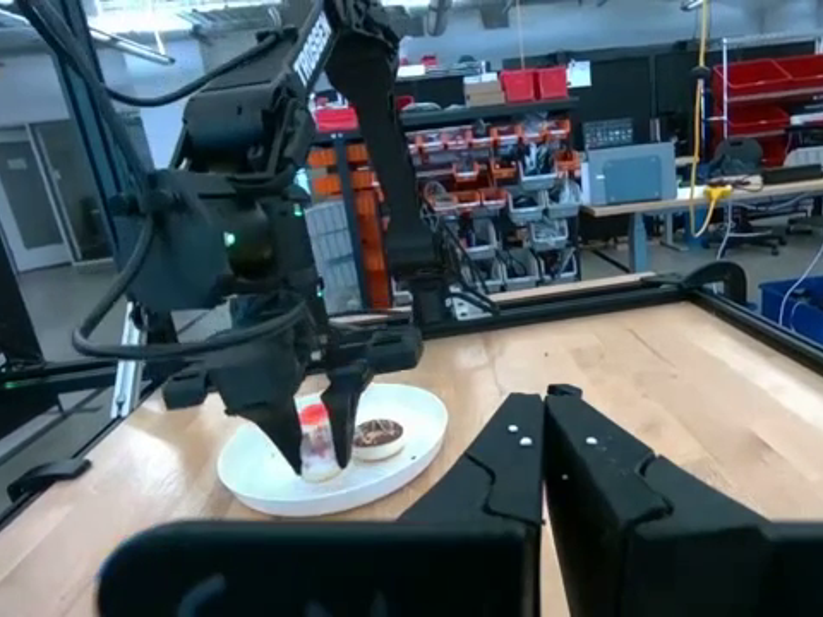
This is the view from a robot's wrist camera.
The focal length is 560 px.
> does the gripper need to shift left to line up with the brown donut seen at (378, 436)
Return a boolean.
true
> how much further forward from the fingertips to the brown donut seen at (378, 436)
Estimated 0.307 meters.
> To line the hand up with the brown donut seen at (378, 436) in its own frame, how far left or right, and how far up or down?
Move the gripper 0.102 meters to the left and 0.210 meters down.
